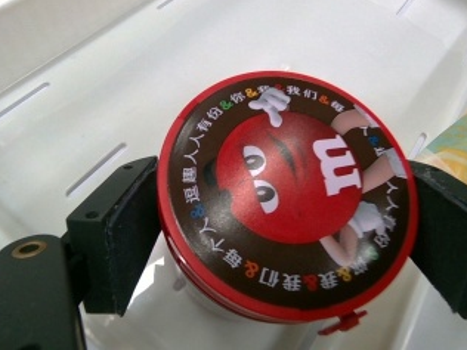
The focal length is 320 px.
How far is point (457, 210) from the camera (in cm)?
7.1
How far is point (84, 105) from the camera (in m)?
0.165
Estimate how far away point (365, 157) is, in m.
0.080
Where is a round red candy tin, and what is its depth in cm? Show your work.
Position in the image: (287, 195)
Edges: (159, 209), (414, 183)
Size in pixels = sqrt((414 - 159)^2 + (209 - 183)^2) = 256 px
Physical size ≈ 6.1 cm
Depth = focal length * physical size / size in pixels = 320 * 6.1 / 256 = 7.6 cm
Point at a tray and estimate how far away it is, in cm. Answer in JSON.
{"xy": [40, 84], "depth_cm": 16.7}
